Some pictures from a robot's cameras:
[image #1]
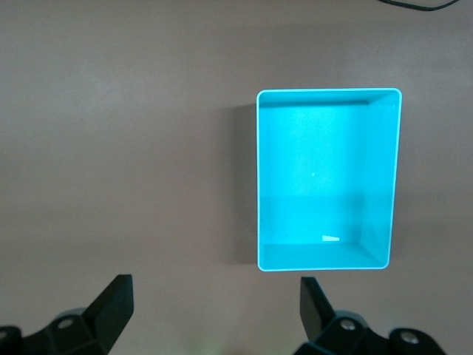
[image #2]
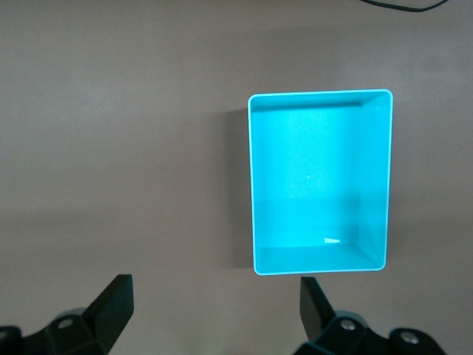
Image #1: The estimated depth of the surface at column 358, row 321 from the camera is 106 mm.
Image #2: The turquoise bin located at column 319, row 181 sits 585 mm from the camera.
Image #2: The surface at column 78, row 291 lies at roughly 626 mm from the camera.
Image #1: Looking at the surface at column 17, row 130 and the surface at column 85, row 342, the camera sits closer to the surface at column 85, row 342.
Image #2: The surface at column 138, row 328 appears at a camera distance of 636 mm.
